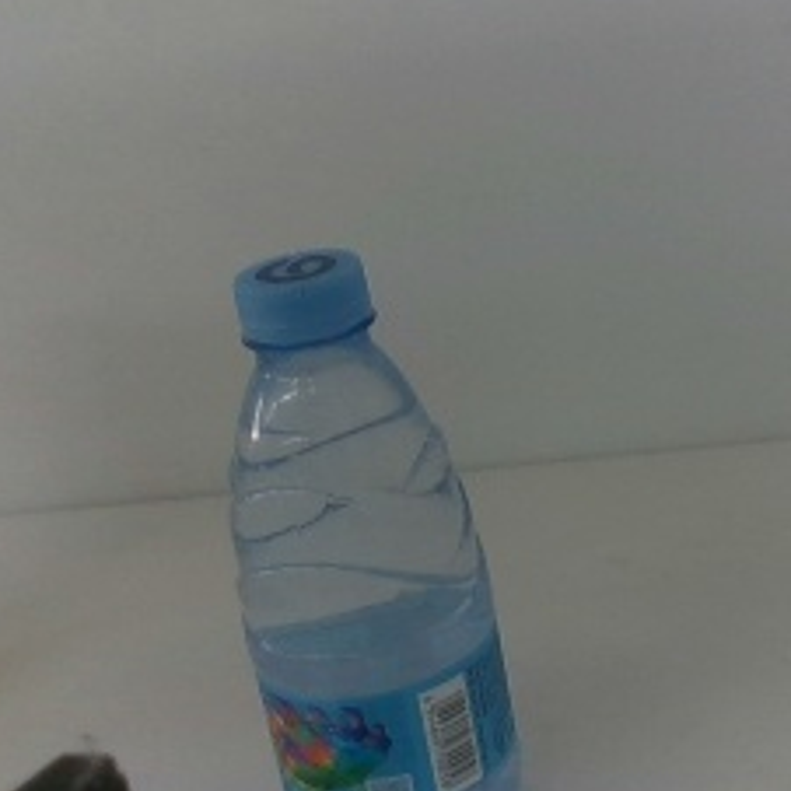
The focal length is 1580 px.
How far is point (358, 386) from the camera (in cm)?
37.2
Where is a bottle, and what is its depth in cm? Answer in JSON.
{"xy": [365, 586], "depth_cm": 38.3}
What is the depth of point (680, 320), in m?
0.632
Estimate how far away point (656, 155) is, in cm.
60.3
